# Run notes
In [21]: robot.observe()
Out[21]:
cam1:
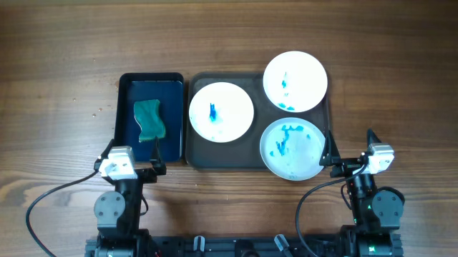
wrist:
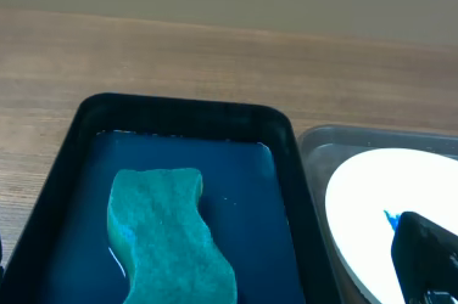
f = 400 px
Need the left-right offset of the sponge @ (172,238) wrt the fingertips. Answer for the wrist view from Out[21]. 1.5 cm to the left
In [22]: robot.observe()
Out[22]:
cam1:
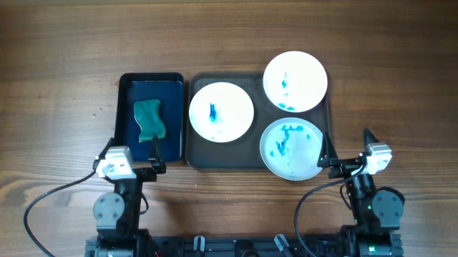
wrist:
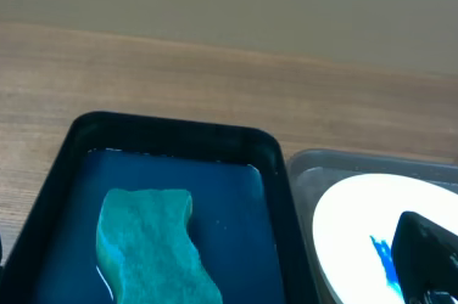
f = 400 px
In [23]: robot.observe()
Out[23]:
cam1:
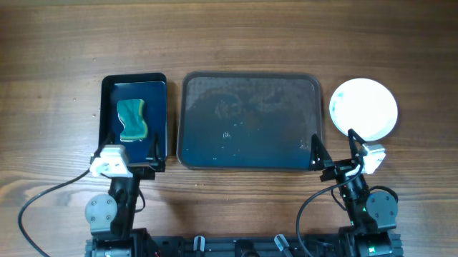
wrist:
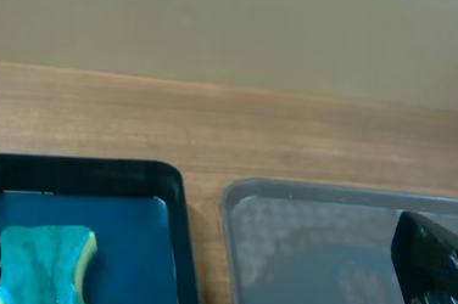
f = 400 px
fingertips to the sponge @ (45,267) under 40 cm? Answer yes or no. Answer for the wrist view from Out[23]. yes
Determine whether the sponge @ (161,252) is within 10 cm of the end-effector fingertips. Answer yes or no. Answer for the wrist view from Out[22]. no
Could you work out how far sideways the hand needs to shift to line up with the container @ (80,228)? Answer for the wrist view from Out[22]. 8.8 cm to the left
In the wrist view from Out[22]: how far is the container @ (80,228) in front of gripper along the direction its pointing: 15.3 cm
